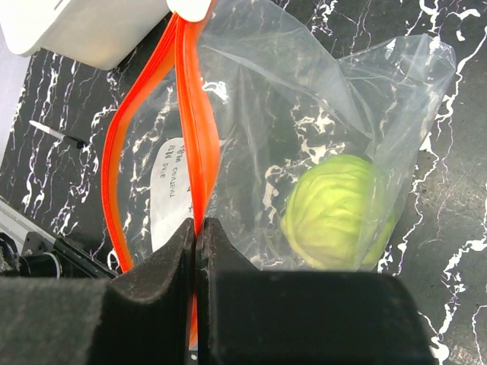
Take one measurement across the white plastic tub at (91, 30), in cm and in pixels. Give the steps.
Real size: about 17.8 cm
Edge pixels: (4, 34), (144, 34)
Size in the image = 144 - 4 = 140 px
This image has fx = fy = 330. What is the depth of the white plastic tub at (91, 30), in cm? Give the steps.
Depth = focal length * real size / size in the image = 330 * 17.8 / 140 = 42.0 cm
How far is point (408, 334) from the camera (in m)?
0.032
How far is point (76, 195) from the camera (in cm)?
54.0
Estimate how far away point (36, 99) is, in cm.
62.8
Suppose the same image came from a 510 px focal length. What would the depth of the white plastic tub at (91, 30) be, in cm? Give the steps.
Depth = focal length * real size / size in the image = 510 * 17.8 / 140 = 64.8 cm
